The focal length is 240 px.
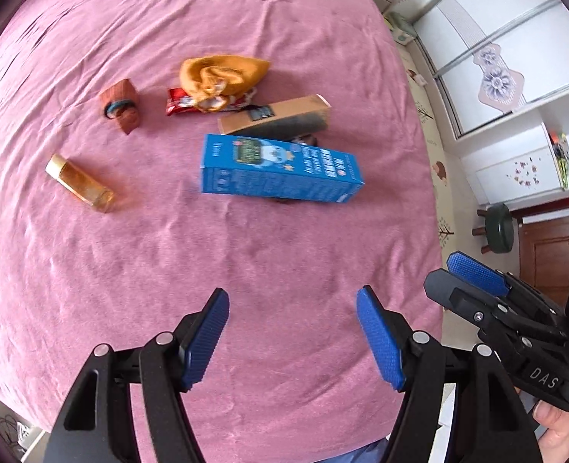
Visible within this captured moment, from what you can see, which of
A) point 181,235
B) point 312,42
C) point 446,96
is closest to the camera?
point 181,235

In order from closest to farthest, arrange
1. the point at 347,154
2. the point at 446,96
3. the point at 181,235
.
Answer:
the point at 181,235
the point at 347,154
the point at 446,96

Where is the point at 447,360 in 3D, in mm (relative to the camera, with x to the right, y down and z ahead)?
(60, 48, 63)

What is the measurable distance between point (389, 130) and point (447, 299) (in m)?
0.35

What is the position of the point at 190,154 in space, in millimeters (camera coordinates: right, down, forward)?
(-114, -93, 258)

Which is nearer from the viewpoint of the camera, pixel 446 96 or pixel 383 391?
pixel 383 391

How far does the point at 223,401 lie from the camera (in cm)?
22.6

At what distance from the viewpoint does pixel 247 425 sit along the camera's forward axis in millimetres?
225

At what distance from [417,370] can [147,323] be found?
26.2 cm

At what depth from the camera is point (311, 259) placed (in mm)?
281

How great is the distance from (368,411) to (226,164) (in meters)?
0.38

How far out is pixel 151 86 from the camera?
0.822ft

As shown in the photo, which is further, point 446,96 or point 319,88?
point 446,96

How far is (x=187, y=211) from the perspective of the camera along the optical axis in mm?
248

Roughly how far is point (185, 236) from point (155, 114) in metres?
0.17

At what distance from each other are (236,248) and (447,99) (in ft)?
5.53

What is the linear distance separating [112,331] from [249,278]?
0.18 metres

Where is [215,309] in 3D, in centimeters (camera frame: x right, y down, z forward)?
(-3.3, 3.7, 10.5)

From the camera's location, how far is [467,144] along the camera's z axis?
42.67 inches

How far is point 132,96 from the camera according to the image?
21.8 centimetres

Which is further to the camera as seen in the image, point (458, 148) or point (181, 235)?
point (458, 148)

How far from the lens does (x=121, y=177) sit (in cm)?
23.1

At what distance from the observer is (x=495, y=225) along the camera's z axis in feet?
3.44
